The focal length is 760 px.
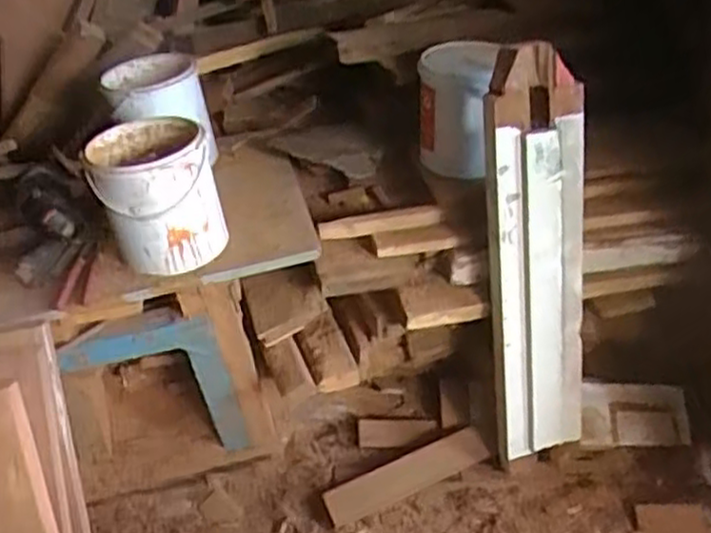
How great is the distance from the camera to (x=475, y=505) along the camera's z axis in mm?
1416

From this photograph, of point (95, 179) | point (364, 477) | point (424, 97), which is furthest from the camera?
point (364, 477)

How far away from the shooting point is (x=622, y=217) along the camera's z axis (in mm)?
1328

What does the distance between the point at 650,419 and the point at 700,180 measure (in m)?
0.485

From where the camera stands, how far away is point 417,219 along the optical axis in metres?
1.330

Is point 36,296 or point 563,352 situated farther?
point 563,352

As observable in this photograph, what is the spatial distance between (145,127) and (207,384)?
1.663ft

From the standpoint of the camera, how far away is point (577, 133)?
112.5cm

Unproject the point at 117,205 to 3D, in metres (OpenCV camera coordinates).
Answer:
(-0.343, -0.088, 1.089)

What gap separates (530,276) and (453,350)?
0.280 meters

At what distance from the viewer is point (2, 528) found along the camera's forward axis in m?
1.061

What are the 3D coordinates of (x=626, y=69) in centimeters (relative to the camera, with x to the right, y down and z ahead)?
(50.2, -36.4, 139.9)

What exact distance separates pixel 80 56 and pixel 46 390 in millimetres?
884

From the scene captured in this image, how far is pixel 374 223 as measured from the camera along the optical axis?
4.359 ft

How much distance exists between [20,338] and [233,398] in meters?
0.452

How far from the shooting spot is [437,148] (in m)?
1.362

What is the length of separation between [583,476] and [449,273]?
48.6cm

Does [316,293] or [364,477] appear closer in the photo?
[316,293]

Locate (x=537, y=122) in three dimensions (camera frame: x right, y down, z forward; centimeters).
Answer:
(27.3, -21.6, 113.5)

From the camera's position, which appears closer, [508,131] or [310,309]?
[508,131]

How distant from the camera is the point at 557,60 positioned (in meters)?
1.091

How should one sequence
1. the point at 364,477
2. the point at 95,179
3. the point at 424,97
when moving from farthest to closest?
the point at 364,477 → the point at 424,97 → the point at 95,179

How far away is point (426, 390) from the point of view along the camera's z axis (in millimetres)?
1546
